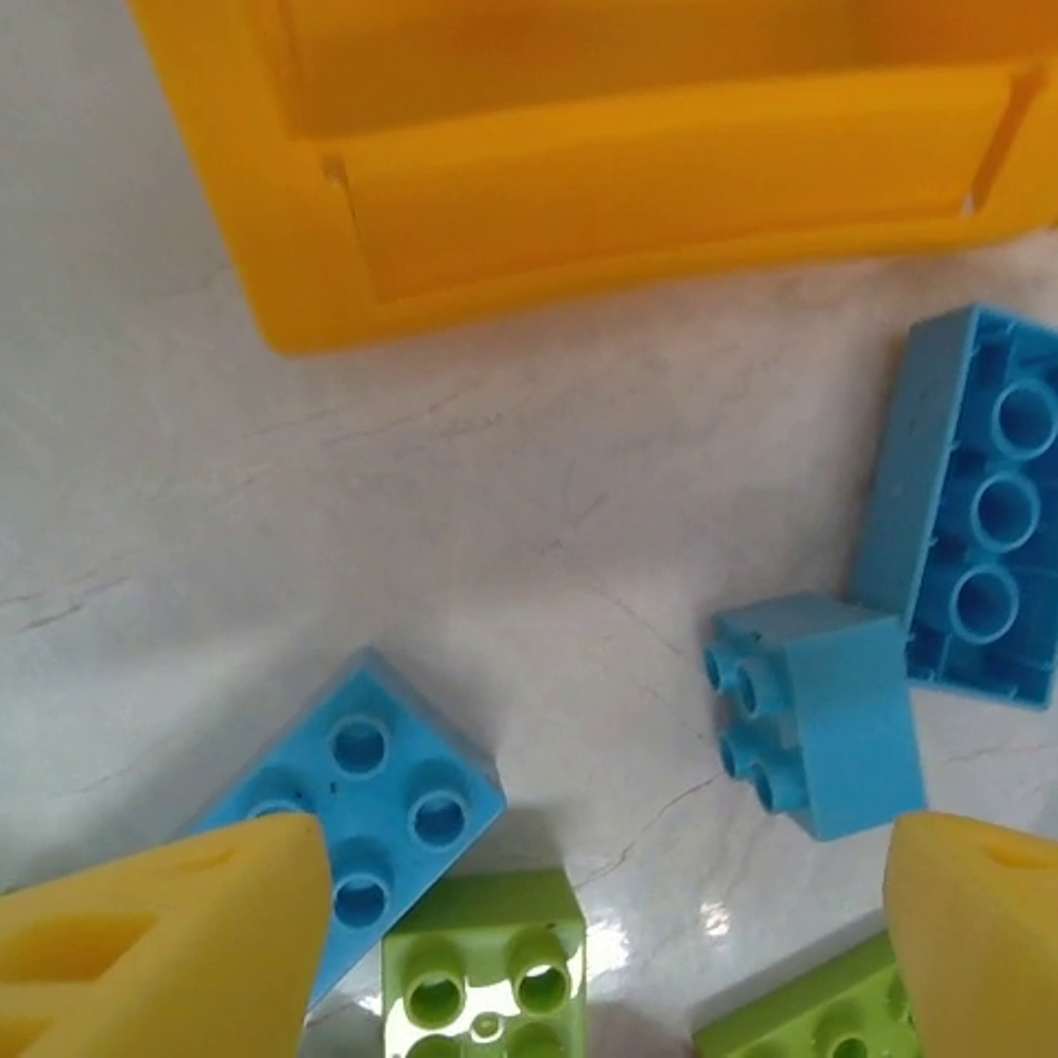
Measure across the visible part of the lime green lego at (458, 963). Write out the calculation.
Actual span ≈ 3.1 cm
Opposite edges: (382, 963), (585, 963)
Apparent span = 585 − 382 = 203 px
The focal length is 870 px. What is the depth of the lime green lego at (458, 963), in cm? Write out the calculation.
Depth = focal length × actual span ÷ apparent span = 870 × 3.1 ÷ 203 = 13.3 cm
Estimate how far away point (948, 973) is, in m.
0.08
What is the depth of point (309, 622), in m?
0.14
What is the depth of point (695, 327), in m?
0.15
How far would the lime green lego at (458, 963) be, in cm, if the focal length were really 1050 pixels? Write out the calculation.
Depth = focal length × actual span ÷ apparent span = 1050 × 3.1 ÷ 203 = 16.0 cm
